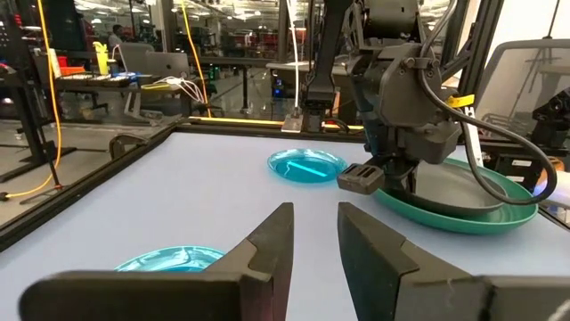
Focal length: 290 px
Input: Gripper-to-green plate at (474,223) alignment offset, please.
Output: right 221 mm, then down 135 mm
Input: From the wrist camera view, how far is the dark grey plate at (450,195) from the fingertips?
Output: ~445 mm
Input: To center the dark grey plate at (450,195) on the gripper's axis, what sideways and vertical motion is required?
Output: right 256 mm, then down 154 mm
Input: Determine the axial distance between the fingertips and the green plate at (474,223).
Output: ~212 mm
